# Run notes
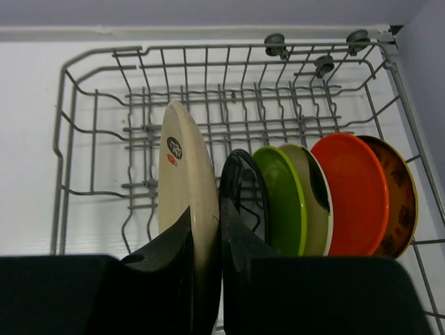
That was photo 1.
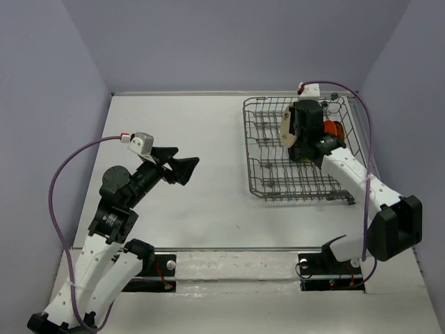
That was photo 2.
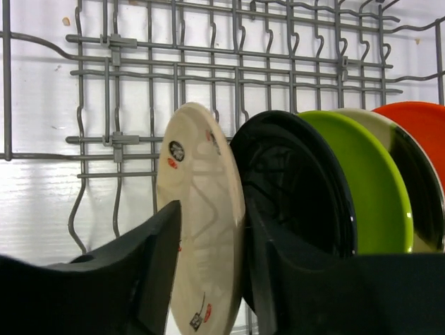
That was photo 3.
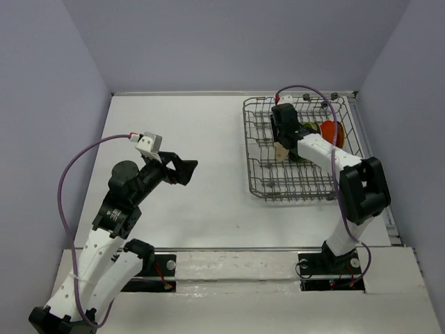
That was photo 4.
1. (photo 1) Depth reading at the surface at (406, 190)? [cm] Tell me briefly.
The surface at (406, 190) is at a depth of 26.1 cm.
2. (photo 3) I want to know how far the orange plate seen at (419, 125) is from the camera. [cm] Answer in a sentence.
Measured from the camera, the orange plate seen at (419, 125) is 21.6 cm away.
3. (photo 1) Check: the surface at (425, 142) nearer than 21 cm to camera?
No
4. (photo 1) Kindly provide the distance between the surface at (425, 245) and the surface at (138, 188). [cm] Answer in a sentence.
Between the surface at (425, 245) and the surface at (138, 188), the distance is 41.1 cm.
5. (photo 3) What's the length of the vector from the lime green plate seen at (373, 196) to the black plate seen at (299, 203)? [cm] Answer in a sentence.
The direct distance between the lime green plate seen at (373, 196) and the black plate seen at (299, 203) works out to 4.2 cm.
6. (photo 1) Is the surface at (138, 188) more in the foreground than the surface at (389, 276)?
No
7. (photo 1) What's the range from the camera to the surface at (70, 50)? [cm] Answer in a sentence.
The distance from the camera to the surface at (70, 50) is 44.2 cm.
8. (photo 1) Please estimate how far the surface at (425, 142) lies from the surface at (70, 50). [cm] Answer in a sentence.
The estimated distance from the surface at (70, 50) to the surface at (425, 142) is 60.8 cm.
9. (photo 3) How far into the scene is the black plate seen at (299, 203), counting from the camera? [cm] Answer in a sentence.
From where the picture was taken, the black plate seen at (299, 203) is about 16.6 cm away.
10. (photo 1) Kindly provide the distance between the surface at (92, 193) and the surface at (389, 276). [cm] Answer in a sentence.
The distance from the surface at (92, 193) to the surface at (389, 276) is 39.0 cm.
